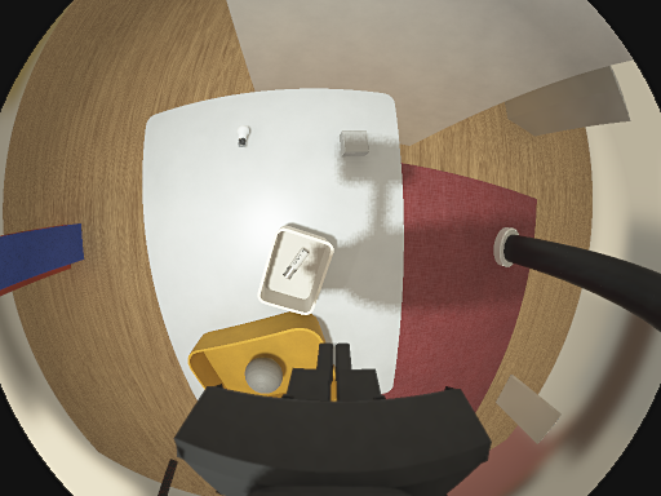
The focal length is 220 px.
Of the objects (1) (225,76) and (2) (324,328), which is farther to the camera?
(1) (225,76)

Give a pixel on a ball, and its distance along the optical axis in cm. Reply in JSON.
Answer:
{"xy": [264, 375], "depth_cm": 30.1}

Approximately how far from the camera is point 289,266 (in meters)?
0.33

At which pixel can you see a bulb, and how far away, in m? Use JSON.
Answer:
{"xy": [242, 134], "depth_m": 0.280}

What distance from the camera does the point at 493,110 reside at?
47.08 inches

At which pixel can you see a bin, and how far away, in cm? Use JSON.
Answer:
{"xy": [275, 348], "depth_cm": 35.7}

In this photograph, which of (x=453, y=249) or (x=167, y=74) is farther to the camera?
(x=167, y=74)

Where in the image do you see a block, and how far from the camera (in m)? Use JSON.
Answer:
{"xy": [354, 144], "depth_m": 0.298}

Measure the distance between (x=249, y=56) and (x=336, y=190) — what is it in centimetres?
48.2

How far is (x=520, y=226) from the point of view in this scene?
40.9 cm

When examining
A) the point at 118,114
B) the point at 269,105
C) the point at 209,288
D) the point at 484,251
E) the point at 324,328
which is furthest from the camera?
the point at 118,114

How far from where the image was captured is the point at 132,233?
3.228 ft

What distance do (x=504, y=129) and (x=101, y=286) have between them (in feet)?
10.93

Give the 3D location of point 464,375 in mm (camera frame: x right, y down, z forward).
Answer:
(364, 347, 460)

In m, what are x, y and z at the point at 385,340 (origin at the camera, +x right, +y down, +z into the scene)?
(0.105, 0.176, 0.391)

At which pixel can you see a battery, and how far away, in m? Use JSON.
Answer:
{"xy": [296, 264], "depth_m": 0.324}

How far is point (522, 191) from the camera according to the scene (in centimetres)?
135.0

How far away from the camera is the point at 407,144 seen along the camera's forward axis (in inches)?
44.38

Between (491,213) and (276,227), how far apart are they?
0.43m

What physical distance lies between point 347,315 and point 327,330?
0.04m

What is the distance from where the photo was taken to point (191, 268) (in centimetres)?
31.6

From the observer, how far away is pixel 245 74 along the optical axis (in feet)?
3.09
